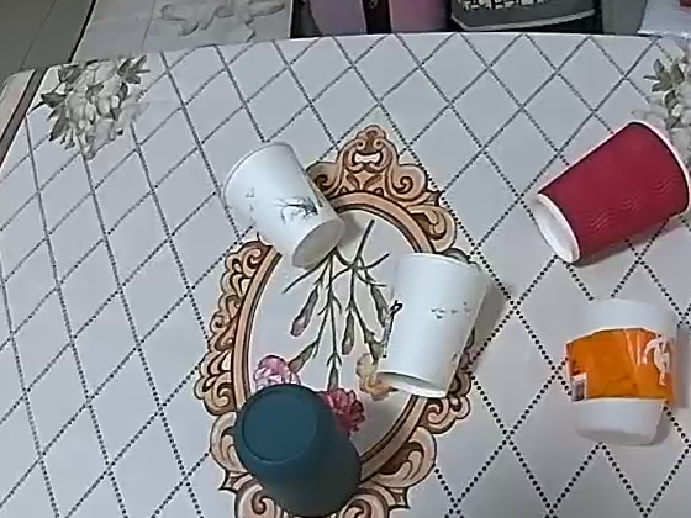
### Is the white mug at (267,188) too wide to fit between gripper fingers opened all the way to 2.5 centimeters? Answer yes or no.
Yes.

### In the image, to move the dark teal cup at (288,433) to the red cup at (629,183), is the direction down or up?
Up.

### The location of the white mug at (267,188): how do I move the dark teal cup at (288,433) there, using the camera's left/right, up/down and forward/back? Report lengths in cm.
4.3 centimeters to the left, 17.3 centimeters up and 13.0 centimeters forward.

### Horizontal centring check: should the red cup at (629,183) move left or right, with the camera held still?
Left.

